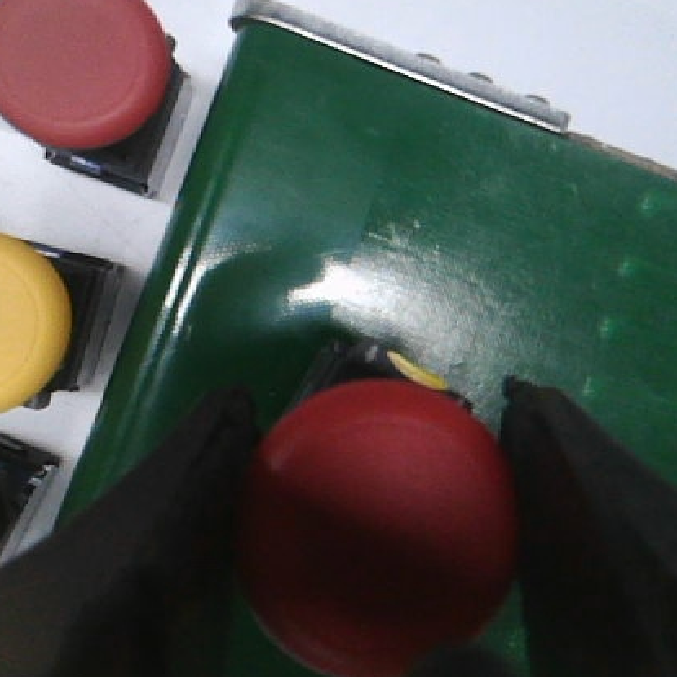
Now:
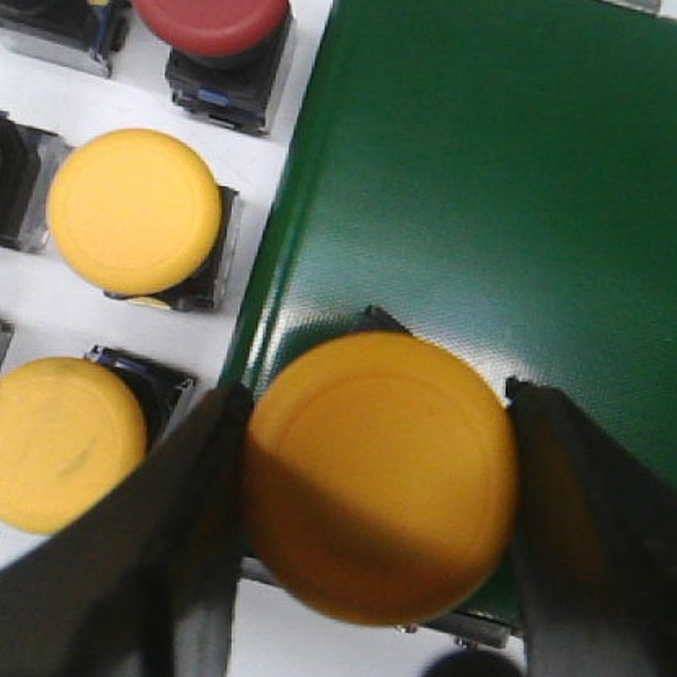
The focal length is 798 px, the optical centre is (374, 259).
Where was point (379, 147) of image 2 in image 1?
[257, 259]
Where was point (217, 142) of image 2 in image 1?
[98, 199]
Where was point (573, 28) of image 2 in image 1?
[475, 139]
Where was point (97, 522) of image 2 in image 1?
on the gripper
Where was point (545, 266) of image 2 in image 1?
hidden
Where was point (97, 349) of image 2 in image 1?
out of view
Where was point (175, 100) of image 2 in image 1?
[48, 157]
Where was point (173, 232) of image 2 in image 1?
[13, 352]
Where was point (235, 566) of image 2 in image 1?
on the gripper
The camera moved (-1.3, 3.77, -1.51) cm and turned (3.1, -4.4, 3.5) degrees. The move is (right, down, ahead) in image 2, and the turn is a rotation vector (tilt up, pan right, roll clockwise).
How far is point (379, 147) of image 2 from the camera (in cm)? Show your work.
Match in image 1: (257, 259)
Lens distortion: small
Corrected for the turn = (257, 259) rotated by (-3.1, 4.4, -3.5) degrees = (320, 307)
Disparity in y = 307 − 147 = 160 px
Pixels from centre = 307 − 259 = 48 px
Depth = (focal length × move down − pixels from centre × move ahead) ÷ disparity = (798 × 3.77 − 48 × (-1.51)) ÷ 160 = (3008.46 − (-72.48)) ÷ 160 = 3080.94 ÷ 160 = 19.3 cm
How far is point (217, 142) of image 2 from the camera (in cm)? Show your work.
Match in image 1: (98, 199)
Lens distortion: small
Corrected for the turn = (98, 199) rotated by (-3.1, 4.4, -3.5) degrees = (164, 258)
Disparity in y = 258 − 142 = 116 px
Pixels from centre = 258 − 259 = -1 px
Depth = (focal length × move down − pixels from centre × move ahead) ÷ disparity = (798 × 3.77 − (-1) × (-1.51)) ÷ 116 = (3008.46 − 1.51) ÷ 116 = 3006.95 ÷ 116 = 25.9 cm
